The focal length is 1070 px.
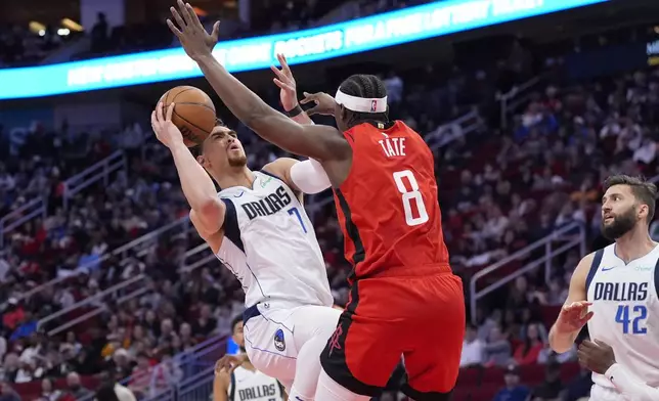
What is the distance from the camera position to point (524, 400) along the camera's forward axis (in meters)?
11.3

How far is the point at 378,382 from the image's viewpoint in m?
4.63

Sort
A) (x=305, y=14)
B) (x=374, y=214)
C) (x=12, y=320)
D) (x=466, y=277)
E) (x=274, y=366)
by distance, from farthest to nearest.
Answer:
1. (x=305, y=14)
2. (x=12, y=320)
3. (x=466, y=277)
4. (x=274, y=366)
5. (x=374, y=214)

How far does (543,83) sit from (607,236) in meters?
14.2

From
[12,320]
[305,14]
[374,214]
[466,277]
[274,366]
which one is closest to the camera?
[374,214]

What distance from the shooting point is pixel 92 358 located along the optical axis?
16141 mm

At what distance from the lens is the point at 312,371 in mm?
5004

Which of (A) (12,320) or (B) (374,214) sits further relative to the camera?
(A) (12,320)

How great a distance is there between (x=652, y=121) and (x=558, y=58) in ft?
15.0

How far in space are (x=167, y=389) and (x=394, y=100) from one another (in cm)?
848

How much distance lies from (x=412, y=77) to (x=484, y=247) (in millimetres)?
8882

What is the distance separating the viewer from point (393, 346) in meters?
4.57

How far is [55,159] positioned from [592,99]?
12.6m

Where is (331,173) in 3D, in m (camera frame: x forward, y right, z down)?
(4.75, 0.01, -0.12)

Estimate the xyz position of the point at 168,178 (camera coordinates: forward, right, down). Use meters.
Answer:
(22.66, -3.43, -0.47)

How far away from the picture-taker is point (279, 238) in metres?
5.66

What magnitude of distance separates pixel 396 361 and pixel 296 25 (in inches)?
716

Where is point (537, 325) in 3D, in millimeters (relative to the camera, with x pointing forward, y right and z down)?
(12547, 2453, 1476)

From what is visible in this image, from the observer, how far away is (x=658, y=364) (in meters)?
5.93

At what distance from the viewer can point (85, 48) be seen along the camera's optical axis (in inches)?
1005

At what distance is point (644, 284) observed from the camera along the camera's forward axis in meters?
6.05

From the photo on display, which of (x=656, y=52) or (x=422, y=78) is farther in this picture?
(x=422, y=78)

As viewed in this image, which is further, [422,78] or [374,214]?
[422,78]
